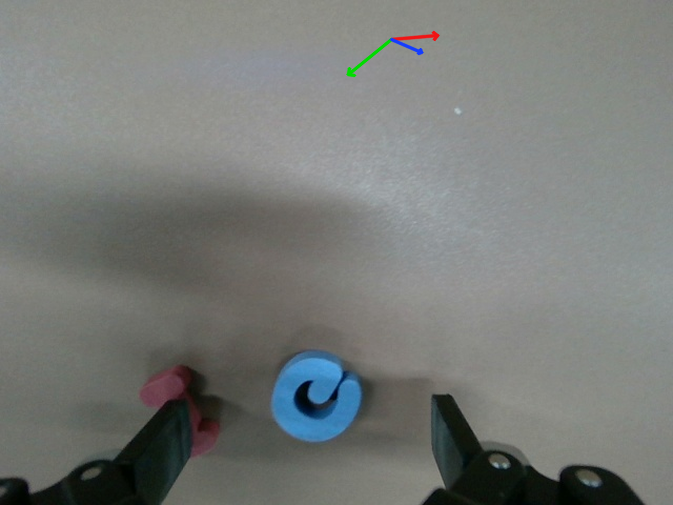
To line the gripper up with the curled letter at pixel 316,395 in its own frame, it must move 0.5 in up.
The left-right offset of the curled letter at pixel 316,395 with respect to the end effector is 0.1 in right.
